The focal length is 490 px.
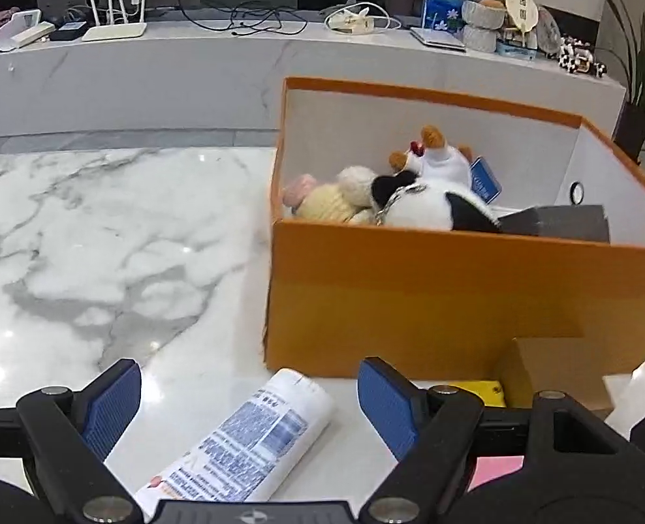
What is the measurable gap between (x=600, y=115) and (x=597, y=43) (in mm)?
351

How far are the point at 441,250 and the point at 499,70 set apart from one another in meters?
1.42

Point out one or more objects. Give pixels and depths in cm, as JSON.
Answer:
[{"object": "white tube", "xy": [250, 443], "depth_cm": 23.5}, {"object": "grey case", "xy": [563, 222], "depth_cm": 29.2}, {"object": "marble table", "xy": [54, 241], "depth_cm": 37.0}, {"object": "orange box", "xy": [445, 299], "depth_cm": 25.6}]

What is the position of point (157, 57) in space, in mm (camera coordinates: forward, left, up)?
(1281, 471, 604)

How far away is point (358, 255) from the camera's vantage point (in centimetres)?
23.6

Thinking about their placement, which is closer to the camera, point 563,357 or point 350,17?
point 563,357

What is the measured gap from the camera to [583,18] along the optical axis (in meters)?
1.53

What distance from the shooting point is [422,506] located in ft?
0.21

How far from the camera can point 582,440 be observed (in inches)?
3.25

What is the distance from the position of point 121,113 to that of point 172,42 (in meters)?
0.29

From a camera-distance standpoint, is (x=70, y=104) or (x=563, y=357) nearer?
(x=563, y=357)

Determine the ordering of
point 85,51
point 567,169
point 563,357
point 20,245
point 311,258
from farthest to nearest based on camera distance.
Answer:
point 85,51 > point 567,169 > point 20,245 > point 563,357 > point 311,258

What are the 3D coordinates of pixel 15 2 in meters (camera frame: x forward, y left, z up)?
(1.296, 1.056, 0.932)

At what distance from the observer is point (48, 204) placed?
0.41m

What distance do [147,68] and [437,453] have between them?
4.796ft

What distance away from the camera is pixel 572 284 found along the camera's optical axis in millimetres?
254

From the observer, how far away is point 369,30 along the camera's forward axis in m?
1.42

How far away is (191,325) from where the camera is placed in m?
0.32
